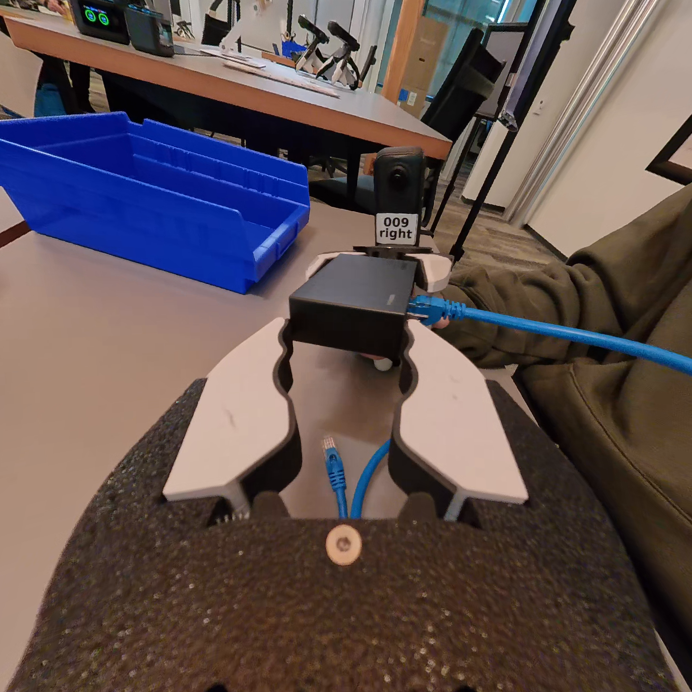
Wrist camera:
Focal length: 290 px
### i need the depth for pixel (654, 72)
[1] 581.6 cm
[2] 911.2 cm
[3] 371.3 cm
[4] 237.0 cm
[4]

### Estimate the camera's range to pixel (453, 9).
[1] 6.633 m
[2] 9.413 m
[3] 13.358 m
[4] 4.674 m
[4]

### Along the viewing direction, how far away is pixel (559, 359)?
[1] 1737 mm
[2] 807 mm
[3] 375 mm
[3]

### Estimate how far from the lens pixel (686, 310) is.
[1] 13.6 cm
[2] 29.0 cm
[2]

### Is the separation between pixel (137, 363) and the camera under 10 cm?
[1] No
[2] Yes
[1]

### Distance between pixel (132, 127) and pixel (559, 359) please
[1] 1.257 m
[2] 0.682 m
[2]

